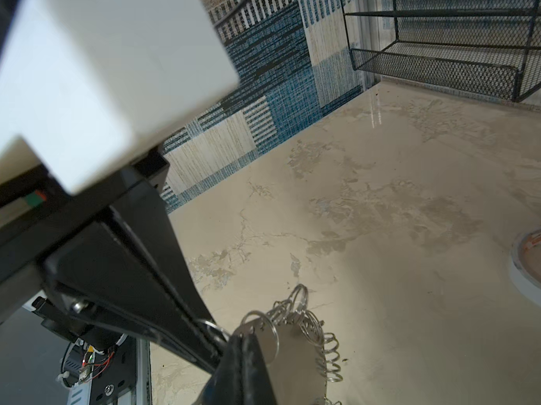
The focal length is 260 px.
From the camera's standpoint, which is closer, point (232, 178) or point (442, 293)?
point (442, 293)

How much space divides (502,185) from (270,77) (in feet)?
1.608

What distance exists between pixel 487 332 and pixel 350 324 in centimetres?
12.7

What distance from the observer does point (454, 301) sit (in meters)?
0.316

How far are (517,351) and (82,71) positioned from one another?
1.236 feet

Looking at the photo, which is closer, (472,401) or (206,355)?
(206,355)

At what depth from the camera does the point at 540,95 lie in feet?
1.545

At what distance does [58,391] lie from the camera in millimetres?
387

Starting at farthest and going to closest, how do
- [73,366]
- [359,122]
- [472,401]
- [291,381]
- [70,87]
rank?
[359,122]
[73,366]
[472,401]
[291,381]
[70,87]

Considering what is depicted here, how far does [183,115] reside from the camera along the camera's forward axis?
42 mm

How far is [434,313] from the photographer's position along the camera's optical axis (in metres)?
0.313

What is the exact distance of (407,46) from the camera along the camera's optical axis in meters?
0.620

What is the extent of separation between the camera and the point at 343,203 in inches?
18.38

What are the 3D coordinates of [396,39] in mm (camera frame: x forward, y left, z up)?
(631, -281, 348)

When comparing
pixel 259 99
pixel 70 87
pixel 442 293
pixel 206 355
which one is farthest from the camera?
pixel 259 99

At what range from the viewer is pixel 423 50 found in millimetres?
598

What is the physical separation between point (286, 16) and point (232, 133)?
277 mm

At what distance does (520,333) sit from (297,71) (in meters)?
0.612

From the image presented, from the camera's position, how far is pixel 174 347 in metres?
0.106

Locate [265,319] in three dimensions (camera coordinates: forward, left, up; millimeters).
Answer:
(122, 3, -51)

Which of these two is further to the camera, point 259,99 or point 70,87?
point 259,99

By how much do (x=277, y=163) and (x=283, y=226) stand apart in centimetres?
19.2

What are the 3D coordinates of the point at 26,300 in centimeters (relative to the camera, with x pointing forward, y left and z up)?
(8.9, 9.1, -3.4)
